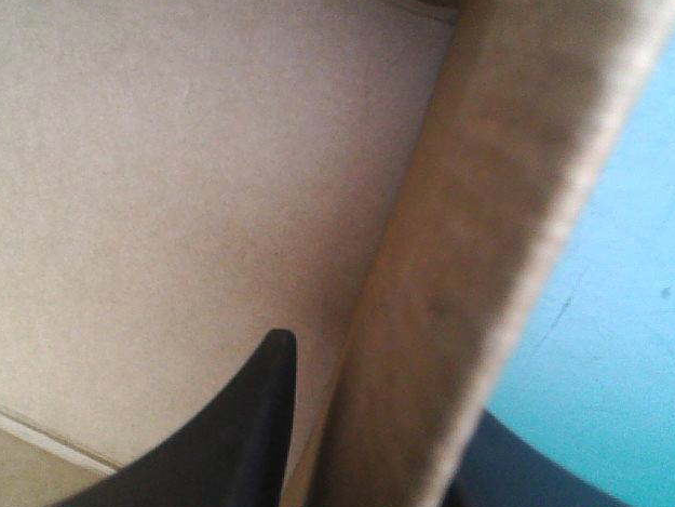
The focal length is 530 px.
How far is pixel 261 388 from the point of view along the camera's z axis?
0.303 feet

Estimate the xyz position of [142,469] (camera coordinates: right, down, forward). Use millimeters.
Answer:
(-25, 27, 69)

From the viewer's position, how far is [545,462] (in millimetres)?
74

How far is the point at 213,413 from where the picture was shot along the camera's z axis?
0.09 m

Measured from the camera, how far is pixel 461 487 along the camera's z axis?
0.219 ft

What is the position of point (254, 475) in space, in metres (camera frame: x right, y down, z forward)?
(-0.011, 0.029, 0.072)

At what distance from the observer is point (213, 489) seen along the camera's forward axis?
0.06 metres

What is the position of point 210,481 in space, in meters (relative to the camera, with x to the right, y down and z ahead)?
(-0.015, 0.027, 0.066)

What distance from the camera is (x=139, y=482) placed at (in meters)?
0.07

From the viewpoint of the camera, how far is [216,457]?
0.07m

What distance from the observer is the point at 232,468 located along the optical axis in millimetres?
69

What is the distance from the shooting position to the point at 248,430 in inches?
3.14

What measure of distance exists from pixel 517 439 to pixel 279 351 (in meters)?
0.05
